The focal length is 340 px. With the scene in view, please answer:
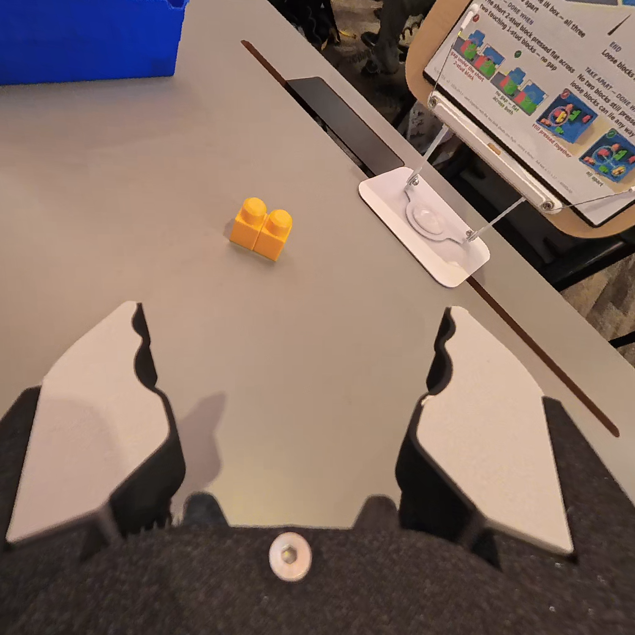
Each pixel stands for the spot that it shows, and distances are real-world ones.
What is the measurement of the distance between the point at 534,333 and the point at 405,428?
12.38 inches

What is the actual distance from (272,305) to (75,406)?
0.326 metres

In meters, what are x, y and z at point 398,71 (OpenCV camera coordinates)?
(0.586, -1.828, 2.604)

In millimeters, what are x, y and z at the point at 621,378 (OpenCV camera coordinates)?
(497, 102, 600)

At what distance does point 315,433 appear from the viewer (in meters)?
0.347

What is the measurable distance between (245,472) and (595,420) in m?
0.517

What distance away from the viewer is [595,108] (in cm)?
38.5

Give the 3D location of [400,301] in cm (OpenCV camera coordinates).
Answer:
(11.3, -2.1, 48.3)

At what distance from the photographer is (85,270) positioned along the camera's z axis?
0.327m

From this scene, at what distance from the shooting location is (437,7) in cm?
41.8

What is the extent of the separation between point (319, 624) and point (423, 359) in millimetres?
429

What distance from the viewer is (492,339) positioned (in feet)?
0.348

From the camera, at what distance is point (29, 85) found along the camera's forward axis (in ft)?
1.321

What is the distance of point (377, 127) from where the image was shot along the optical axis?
2.228 feet

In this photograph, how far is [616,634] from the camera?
48 millimetres

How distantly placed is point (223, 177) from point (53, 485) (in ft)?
1.535

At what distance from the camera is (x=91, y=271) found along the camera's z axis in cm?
33.0
